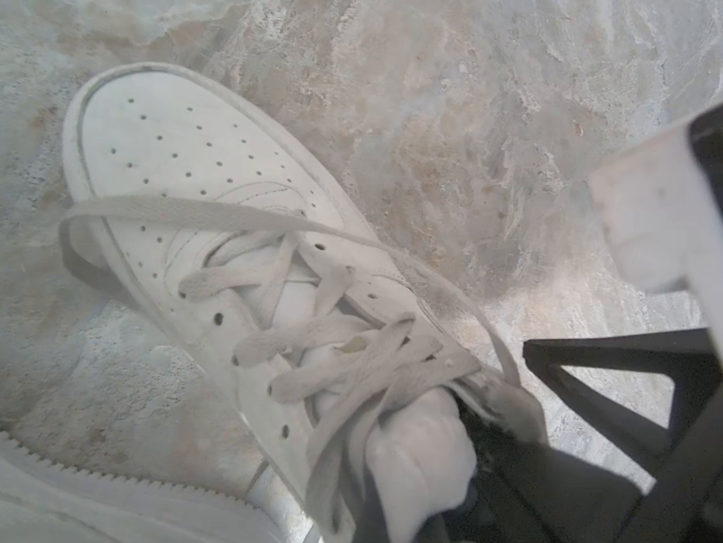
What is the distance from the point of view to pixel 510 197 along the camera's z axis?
237 millimetres

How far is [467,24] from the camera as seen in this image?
233 mm

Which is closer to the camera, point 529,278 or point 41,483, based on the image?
point 41,483

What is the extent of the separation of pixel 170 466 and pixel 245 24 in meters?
0.200

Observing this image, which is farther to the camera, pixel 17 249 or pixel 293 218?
pixel 17 249

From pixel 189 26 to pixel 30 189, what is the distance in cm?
9.7

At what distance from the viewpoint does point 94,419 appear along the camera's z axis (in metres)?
0.183

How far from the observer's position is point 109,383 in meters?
0.184

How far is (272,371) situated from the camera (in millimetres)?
117

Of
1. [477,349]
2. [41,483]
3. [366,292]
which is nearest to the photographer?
[366,292]

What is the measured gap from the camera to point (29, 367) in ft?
0.583

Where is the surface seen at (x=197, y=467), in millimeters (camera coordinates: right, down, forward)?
(-74, 84, 191)

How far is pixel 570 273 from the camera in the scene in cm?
24.6

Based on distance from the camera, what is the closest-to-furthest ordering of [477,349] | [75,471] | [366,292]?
[366,292], [75,471], [477,349]

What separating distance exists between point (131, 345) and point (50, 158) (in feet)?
0.270

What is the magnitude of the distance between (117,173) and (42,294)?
0.198ft

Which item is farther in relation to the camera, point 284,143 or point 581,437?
point 581,437

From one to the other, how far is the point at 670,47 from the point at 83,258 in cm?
39.9

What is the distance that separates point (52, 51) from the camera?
182 millimetres

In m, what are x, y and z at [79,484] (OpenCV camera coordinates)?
(-0.109, 0.078, 0.168)

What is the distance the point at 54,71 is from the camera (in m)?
0.182

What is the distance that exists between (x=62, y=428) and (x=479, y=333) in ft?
0.667

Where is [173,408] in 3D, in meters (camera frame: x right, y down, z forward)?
(-0.084, 0.058, 0.190)
